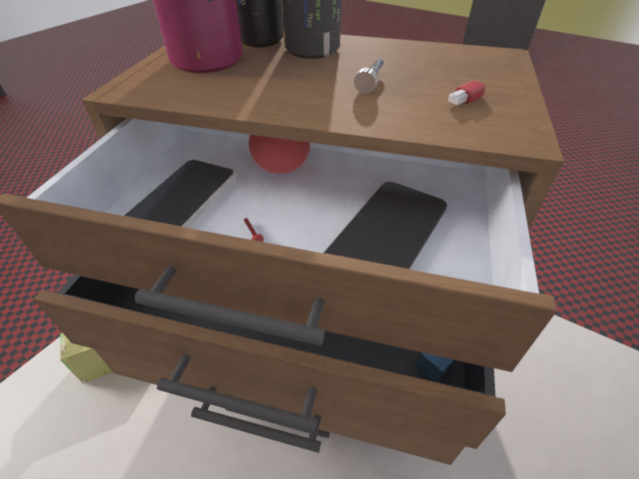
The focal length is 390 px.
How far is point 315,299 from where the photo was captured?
288 mm

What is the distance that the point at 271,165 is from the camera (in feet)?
1.439

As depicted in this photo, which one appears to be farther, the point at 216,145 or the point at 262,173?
the point at 216,145

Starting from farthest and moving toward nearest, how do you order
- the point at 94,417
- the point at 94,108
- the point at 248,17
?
the point at 94,417
the point at 248,17
the point at 94,108

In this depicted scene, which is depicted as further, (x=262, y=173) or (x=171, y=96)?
(x=262, y=173)

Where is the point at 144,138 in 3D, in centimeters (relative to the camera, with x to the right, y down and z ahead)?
(-20.8, -12.0, 46.3)

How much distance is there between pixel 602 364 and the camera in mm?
731

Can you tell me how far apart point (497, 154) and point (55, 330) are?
172.9 cm

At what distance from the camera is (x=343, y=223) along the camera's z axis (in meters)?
0.408

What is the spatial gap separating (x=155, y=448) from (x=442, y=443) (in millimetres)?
479

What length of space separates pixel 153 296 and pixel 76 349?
1.625ft

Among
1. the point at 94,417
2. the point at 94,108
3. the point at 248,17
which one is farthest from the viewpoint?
the point at 94,417

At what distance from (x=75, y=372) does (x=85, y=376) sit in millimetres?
24

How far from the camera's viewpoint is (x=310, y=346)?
41.5 cm

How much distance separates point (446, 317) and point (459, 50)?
1.268 ft

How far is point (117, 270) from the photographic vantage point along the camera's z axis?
1.103ft

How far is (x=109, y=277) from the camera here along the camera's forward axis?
348mm

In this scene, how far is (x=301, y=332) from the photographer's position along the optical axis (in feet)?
0.872

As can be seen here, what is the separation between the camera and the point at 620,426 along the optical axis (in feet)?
2.140

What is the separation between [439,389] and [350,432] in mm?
173

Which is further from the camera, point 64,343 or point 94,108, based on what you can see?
point 64,343

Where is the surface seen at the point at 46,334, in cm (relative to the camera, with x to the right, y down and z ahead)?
(-105.6, 36.9, 150.6)

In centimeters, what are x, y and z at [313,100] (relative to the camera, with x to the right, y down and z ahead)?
(-0.6, -14.2, 40.0)
